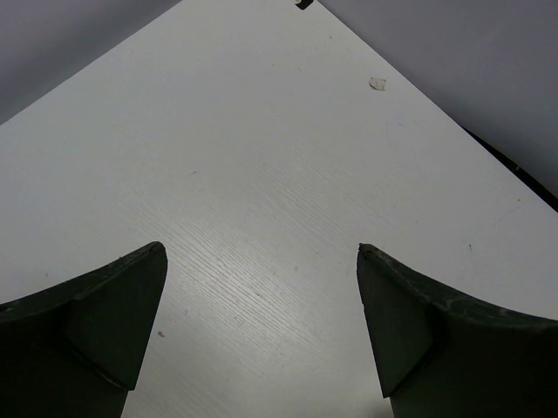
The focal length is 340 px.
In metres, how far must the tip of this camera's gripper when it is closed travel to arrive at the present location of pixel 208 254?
0.22

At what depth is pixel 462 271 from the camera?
17.68 inches

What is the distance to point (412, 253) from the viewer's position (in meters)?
0.43

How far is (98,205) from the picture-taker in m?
0.34

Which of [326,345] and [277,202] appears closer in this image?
[326,345]

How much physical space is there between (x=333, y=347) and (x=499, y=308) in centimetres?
31.3

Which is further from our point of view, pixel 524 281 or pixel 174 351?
pixel 524 281

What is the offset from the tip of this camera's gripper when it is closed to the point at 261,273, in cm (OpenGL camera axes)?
(-0.6, -4.8, -21.7)

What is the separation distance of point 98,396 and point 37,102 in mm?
360

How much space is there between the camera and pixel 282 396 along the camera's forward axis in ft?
1.10

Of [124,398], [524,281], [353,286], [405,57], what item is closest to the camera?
[124,398]

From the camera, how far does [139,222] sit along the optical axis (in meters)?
0.34

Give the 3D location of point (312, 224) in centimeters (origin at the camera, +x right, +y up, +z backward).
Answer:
(4.7, -1.4, -40.2)

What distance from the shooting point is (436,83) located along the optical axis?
1.728ft

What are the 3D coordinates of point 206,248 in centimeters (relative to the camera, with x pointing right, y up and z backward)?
(-6.9, -3.8, -35.6)

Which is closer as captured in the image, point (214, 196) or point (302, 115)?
point (214, 196)

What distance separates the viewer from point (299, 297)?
0.37 metres

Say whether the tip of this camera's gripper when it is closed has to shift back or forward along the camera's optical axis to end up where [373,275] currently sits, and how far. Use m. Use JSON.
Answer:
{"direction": "back", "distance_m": 0.026}

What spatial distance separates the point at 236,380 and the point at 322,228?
187mm

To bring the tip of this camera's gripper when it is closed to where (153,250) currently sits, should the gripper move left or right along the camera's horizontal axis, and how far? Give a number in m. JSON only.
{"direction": "left", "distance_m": 0.041}

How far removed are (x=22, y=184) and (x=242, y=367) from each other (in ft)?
0.90

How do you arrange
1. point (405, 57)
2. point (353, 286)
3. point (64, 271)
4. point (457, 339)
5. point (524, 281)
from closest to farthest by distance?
point (457, 339)
point (64, 271)
point (353, 286)
point (524, 281)
point (405, 57)

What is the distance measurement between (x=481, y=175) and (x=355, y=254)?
26.3 centimetres

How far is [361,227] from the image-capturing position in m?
0.42

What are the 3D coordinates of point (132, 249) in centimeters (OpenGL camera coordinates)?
(-13.7, -3.7, -33.4)

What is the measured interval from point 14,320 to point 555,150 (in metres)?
0.67

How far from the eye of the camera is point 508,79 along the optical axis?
0.47 meters
